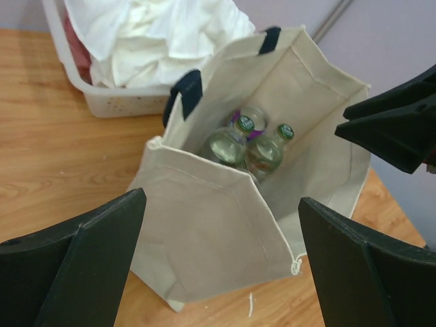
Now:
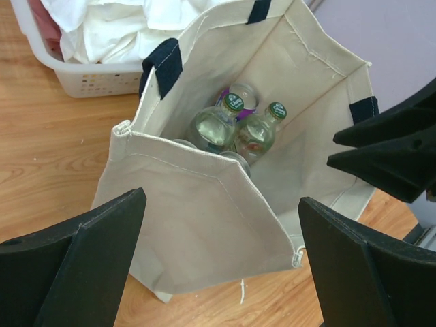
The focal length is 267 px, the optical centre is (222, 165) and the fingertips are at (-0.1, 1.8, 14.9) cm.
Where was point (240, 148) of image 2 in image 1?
[249, 166]
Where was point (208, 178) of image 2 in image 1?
[223, 190]
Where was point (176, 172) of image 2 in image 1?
[195, 183]
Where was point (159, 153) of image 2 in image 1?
[182, 165]
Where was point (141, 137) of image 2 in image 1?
[169, 151]
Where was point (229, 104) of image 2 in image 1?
[241, 125]
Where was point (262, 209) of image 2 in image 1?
[266, 219]
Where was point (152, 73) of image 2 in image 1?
[178, 98]
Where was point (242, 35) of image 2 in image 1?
[254, 64]
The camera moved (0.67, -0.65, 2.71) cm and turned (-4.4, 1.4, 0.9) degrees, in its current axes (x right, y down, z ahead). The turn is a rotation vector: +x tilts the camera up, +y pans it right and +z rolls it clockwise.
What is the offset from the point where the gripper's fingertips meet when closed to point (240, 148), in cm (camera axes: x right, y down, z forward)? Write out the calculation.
In image 1: (249, 166)
Lens distortion: small
Without the rotation = (249, 166) rotated by (4.4, -1.4, -0.9) degrees = (242, 145)
Shift in y = 145 − 148 = -3 px, too small to triangulate
Estimated depth ≈ 39.1 cm
Right of the camera = (x − centre x) × depth / focal length = (240 − 222) × 39.1 / 267 = 2.6 cm
Down from the camera = (y − centre y) × depth / focal length = (148 − 165) × 39.1 / 267 = -2.5 cm
Offset = (right, down, depth) − fingertips = (2.6, -2.5, 39.1) − (-0.1, 1.8, 14.9) = (2.7, -4.3, 24.2) cm
Would closing now pinch that exact spot? no
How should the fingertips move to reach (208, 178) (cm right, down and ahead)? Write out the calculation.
In image 1: (223, 190)
Lens distortion: small, but the shift is too small to rely on once the turn is undone
Estimated depth ≈ 16.9 cm
Right of the camera = (x − centre x) × depth / focal length = (208 − 222) × 16.9 / 267 = -0.9 cm
Down from the camera = (y − centre y) × depth / focal length = (178 − 165) × 16.9 / 267 = 0.8 cm
Offset = (right, down, depth) − fingertips = (-0.9, 0.8, 16.9) − (-0.1, 1.8, 14.9) = (-0.8, -1.0, 2.0) cm
Would closing now pinch that exact spot? no
